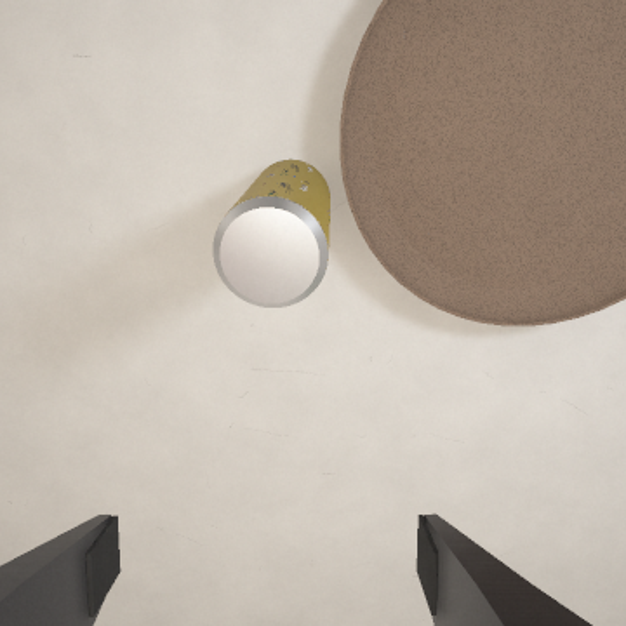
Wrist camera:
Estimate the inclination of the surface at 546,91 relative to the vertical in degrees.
90°
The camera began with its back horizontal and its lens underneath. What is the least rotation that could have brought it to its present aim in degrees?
24°
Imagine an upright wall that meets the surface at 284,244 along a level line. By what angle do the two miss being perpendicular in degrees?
0°
